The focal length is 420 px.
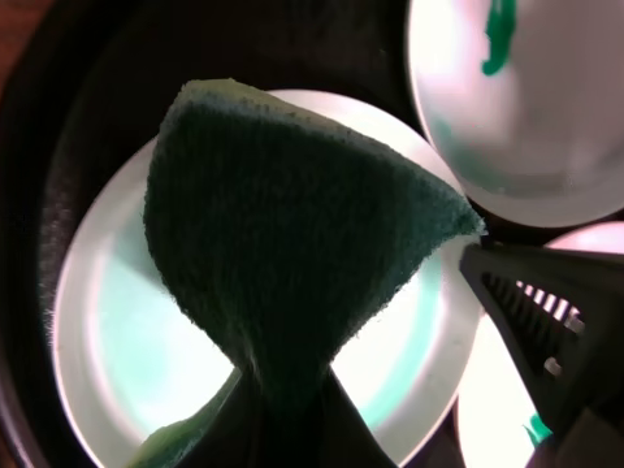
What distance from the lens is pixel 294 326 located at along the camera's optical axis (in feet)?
0.259

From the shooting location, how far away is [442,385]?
220 millimetres

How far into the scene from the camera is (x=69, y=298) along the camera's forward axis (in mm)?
149

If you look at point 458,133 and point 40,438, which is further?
point 458,133

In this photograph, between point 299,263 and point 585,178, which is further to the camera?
point 585,178

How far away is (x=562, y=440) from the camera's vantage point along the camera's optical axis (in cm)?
14.5

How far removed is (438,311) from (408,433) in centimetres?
6.3

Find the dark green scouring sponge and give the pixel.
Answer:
(285, 247)

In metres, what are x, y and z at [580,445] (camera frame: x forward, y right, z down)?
(0.137, 0.085, 0.067)

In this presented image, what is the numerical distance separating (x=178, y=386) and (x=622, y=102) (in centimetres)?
27.1

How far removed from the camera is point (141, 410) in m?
0.167

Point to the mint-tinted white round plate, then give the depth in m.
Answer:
[116,351], 0.161 m

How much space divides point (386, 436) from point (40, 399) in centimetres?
15.7

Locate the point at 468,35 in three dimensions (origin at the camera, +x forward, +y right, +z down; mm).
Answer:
(200, 73, -92)

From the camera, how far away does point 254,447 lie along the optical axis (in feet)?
0.196

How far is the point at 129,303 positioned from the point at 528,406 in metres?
0.233

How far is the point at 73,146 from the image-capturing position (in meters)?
0.147

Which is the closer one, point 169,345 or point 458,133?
point 169,345

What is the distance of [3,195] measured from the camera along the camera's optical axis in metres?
0.138
